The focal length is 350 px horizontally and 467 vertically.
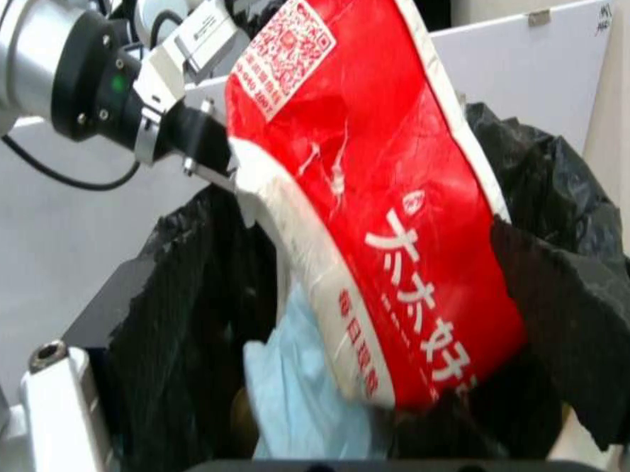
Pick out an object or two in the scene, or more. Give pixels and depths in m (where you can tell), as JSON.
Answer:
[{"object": "red-white packet", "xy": [380, 215], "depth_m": 0.150}, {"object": "pale-blue wad", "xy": [302, 385]}]

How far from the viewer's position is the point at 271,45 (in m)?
0.157

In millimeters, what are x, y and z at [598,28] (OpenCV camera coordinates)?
(544, -298, 644)

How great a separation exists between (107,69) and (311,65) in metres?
0.182

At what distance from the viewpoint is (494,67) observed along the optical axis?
0.621 meters

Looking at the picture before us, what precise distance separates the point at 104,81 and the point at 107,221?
36.2 centimetres

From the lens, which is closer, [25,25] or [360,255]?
[360,255]

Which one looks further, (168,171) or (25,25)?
(168,171)

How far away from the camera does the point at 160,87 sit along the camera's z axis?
0.257m

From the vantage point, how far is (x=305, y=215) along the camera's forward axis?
0.150m

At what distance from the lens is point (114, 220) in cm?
56.0

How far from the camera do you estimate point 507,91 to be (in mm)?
644

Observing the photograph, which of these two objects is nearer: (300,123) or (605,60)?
(300,123)

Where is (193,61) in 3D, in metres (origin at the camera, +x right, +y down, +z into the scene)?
(-0.098, -0.105, 0.278)

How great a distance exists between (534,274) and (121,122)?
0.272 m

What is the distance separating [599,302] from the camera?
0.079m

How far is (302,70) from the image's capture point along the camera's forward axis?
0.499 ft
